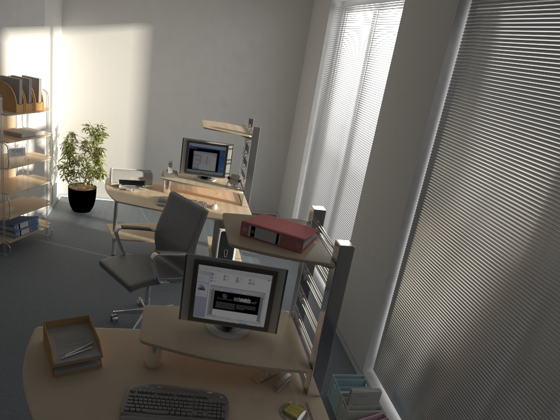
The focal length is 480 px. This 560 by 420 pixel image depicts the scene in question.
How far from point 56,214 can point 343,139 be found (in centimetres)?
356

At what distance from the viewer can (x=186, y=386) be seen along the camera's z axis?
7.77 ft

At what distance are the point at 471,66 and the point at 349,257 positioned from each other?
1.52m

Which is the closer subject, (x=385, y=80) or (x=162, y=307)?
(x=162, y=307)

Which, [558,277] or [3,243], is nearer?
[558,277]

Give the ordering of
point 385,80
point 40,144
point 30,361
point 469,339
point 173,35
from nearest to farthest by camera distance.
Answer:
point 30,361
point 469,339
point 385,80
point 40,144
point 173,35

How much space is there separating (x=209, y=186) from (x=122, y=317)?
1549 millimetres

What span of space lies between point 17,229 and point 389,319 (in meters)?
3.69

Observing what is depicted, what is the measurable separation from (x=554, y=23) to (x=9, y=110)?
4.39 meters

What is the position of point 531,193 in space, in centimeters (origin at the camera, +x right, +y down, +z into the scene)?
(121, -8, 233)

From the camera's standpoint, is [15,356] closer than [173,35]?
Yes

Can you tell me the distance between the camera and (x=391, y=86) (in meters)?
3.78

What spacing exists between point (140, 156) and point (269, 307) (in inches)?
179

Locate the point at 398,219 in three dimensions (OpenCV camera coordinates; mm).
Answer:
(850, 69, 3481)

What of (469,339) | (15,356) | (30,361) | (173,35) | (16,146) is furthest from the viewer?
(173,35)

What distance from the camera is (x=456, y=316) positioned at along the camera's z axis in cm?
283

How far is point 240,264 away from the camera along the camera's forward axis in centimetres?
243

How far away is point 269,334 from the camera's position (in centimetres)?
262

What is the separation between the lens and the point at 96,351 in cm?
239

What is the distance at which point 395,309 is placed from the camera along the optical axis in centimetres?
355

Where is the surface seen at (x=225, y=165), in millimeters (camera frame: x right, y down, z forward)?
(-568, -465, 5060)

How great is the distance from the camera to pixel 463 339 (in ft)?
8.99

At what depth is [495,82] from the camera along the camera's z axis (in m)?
2.66
